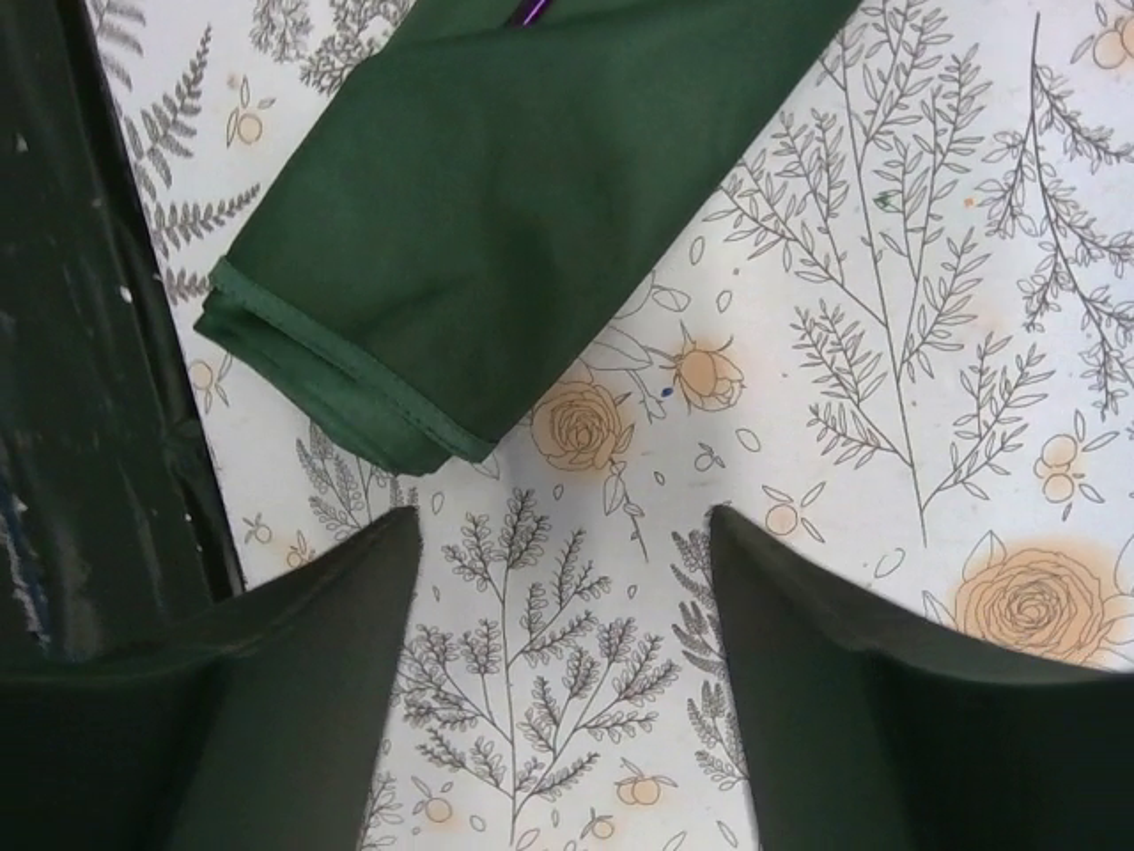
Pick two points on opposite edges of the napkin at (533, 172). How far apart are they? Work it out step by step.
Real span ≈ 8.5 cm
Edges: (382, 52), (651, 266)
Apparent span = √((651 - 382)² + (266 - 52)²) = 344 px
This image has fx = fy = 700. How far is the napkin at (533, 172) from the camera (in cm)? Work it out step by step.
Depth = focal length × real span / apparent span = 700 × 8.5 / 344 = 17.3 cm
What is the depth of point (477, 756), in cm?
22.6
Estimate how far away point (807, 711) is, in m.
0.089
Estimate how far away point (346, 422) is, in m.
0.185
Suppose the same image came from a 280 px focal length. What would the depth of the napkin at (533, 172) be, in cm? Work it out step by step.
Depth = focal length × real span / apparent span = 280 × 8.5 / 344 = 6.9 cm
